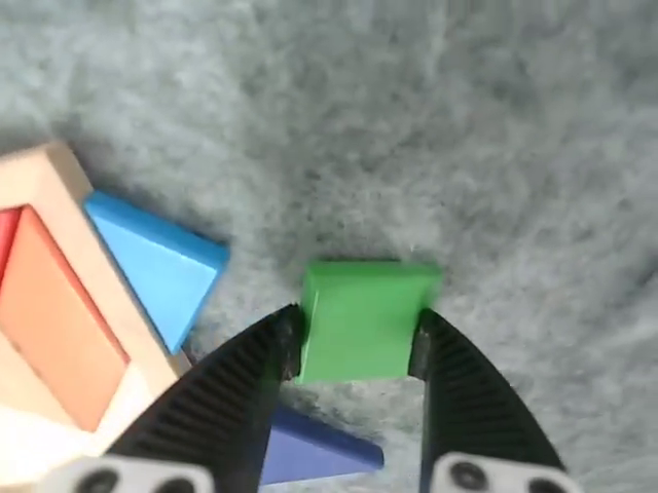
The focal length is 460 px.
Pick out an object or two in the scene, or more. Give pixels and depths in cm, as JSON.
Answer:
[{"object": "light blue triangle", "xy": [153, 267], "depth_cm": 11.1}, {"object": "green square", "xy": [365, 316], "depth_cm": 11.4}]

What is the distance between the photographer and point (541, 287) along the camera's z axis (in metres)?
0.124

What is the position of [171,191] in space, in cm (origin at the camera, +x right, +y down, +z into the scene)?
(-4.0, -1.3, 11.1)

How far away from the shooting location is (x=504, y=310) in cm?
12.8

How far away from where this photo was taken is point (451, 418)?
8.7 cm

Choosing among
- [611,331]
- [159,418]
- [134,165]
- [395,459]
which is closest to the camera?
[159,418]

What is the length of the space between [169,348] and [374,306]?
0.186ft

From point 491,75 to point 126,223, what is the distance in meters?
0.087

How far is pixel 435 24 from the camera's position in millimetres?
92

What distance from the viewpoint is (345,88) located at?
98mm

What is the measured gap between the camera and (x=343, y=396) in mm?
145

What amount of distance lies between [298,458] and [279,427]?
1.4cm

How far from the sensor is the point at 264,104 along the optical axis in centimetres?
10.0

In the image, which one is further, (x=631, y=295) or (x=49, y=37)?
(x=631, y=295)

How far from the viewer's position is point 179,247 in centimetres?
11.0

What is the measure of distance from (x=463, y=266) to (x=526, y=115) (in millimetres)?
40

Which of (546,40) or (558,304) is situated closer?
(546,40)

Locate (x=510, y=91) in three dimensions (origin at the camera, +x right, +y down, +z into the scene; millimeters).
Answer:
(36, -33, 98)
